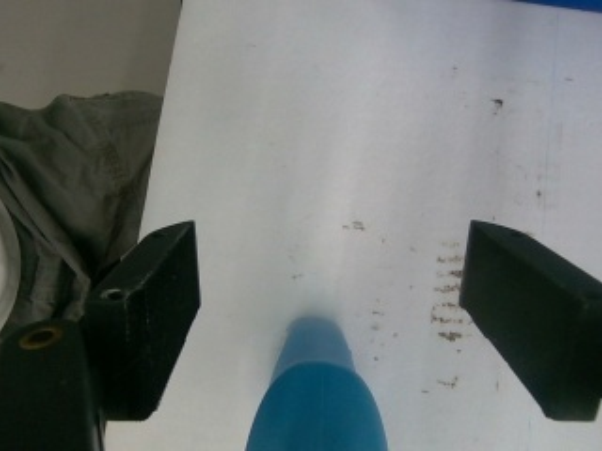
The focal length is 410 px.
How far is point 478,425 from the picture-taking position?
0.291 metres

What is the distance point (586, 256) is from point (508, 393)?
0.378 feet

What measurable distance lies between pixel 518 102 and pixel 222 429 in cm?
32.8

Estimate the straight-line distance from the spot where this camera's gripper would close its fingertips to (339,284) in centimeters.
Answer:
19.3

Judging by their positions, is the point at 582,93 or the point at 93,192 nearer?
the point at 582,93

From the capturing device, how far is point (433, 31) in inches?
12.60

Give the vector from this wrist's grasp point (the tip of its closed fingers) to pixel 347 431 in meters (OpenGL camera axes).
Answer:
(0.008, -0.059, -0.018)

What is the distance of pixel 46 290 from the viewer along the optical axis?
41.1 cm

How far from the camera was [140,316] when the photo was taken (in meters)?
0.069

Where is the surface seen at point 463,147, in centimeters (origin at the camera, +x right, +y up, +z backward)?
(12.3, 5.9, -31.1)

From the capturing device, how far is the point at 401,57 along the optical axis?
0.318 metres

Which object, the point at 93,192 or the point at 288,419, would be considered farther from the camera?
the point at 93,192

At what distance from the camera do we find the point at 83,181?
0.407 metres

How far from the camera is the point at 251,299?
301 millimetres

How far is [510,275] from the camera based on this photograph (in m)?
0.086

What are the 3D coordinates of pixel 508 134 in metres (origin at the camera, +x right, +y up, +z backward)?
(0.157, 0.069, -0.311)

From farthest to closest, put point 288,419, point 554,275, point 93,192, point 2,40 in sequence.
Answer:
point 2,40, point 93,192, point 288,419, point 554,275

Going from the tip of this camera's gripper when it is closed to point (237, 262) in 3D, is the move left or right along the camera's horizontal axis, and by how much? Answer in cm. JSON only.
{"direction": "left", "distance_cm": 5.4}

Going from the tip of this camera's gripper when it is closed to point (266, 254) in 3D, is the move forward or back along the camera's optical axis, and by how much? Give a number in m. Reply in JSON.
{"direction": "forward", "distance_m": 0.191}

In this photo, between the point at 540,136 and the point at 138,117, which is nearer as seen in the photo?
the point at 540,136

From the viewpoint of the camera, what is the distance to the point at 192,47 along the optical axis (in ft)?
1.053

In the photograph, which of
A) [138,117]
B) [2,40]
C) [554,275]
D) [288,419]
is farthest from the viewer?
[2,40]

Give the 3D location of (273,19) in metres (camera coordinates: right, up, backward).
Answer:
(-0.022, 0.163, -0.322)

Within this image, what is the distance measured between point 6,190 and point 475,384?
1.450ft

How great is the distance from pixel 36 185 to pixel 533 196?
44.0 cm

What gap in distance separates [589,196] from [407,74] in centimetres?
16.4
